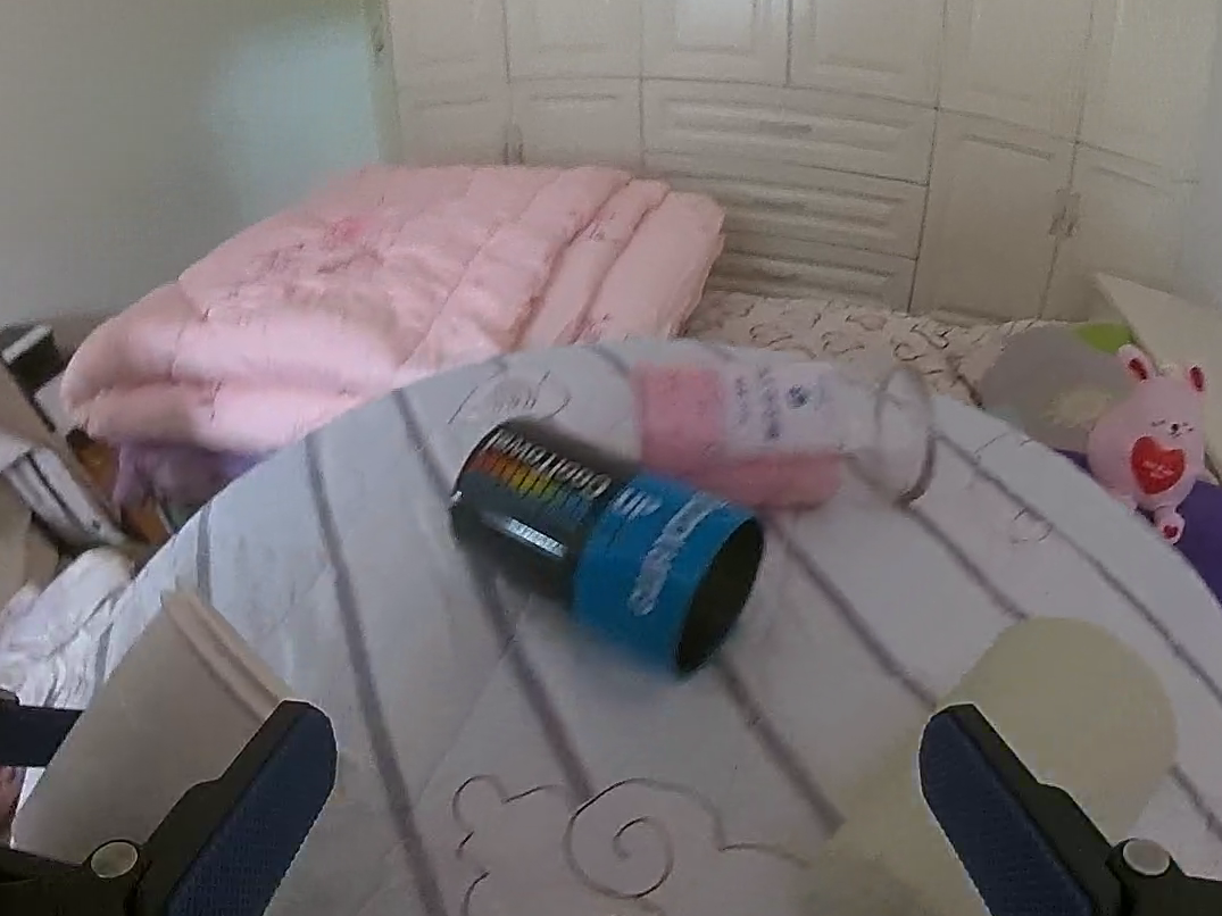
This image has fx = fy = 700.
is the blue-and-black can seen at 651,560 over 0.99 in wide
Yes.
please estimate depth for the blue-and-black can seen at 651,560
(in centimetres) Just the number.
22.5
